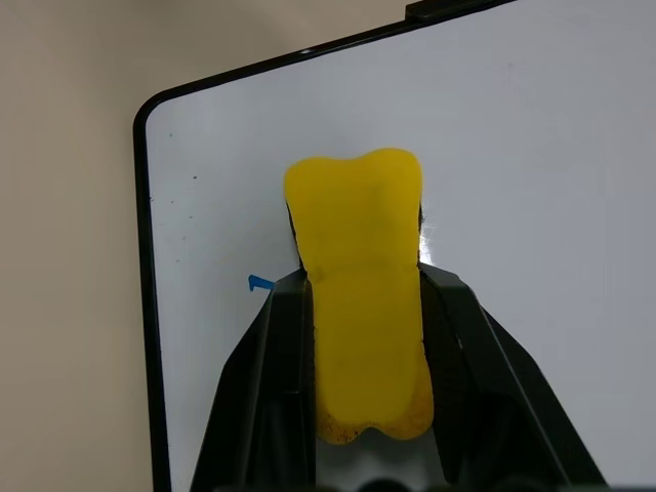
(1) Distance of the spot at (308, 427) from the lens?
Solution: Approximately 6.5 cm.
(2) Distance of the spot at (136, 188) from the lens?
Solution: Approximately 13.6 cm.
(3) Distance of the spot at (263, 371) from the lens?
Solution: Approximately 6.5 cm.
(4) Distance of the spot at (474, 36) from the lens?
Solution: Approximately 13.9 cm.
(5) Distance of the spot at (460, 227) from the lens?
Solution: Approximately 11.8 cm.
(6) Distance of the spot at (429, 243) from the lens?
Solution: Approximately 11.8 cm.
